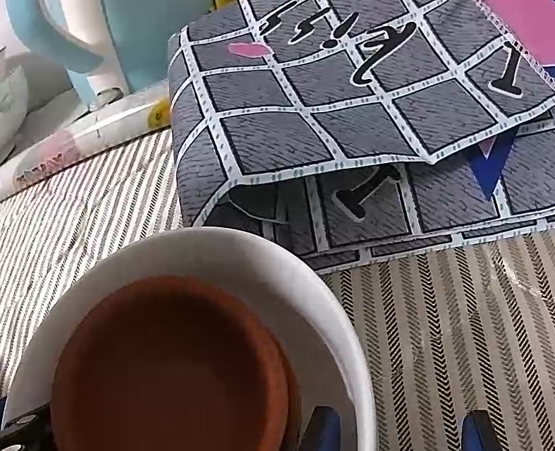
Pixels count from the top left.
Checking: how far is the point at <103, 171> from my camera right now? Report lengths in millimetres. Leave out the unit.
301
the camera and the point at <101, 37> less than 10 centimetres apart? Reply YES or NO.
NO
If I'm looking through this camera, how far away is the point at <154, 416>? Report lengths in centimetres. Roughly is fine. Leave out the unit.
12
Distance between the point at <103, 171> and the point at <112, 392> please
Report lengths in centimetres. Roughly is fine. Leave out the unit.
22
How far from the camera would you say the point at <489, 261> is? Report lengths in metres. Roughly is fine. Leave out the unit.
0.16
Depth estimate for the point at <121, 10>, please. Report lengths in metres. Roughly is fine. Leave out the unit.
0.28
